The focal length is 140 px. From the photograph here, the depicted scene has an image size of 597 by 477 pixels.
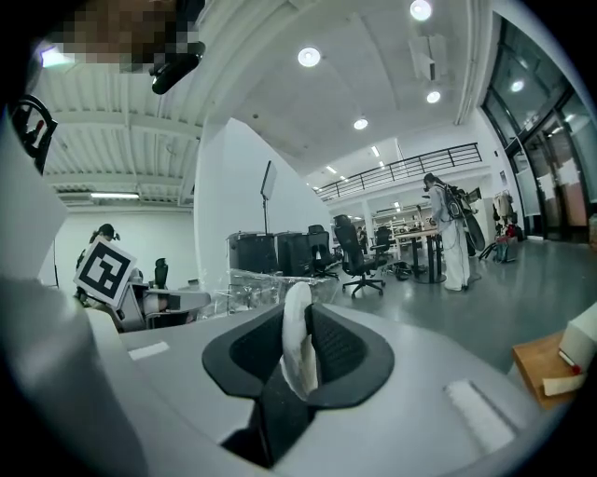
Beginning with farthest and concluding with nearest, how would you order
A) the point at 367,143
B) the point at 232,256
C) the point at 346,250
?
the point at 367,143
the point at 346,250
the point at 232,256

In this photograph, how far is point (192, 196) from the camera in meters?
2.863

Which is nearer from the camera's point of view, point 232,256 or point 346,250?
point 232,256

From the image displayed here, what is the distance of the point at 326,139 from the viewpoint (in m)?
5.420

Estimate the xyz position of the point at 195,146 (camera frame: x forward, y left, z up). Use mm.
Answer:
(1491, 1476, 1244)

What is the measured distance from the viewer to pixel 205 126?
110.5 cm

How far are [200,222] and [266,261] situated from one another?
0.866 meters

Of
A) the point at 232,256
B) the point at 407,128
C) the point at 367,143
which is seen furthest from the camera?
the point at 367,143

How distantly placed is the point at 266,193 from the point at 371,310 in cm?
170.5

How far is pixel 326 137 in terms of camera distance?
208.90 inches

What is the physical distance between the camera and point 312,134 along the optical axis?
204.89 inches

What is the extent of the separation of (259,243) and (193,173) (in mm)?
2059

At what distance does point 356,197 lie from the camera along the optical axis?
216.60 inches

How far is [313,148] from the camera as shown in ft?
19.677

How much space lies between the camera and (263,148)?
2734 millimetres

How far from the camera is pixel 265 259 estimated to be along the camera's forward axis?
5.434 feet

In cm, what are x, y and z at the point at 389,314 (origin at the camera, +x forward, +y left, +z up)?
(116.1, -87.6, -78.5)

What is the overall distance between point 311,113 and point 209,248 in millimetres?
5609

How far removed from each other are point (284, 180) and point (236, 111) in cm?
348.3

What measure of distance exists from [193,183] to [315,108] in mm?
4625

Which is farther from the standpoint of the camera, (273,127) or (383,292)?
(273,127)

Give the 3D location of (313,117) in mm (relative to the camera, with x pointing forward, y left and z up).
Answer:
(4362, -469, 4435)

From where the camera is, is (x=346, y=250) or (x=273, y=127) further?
(x=273, y=127)
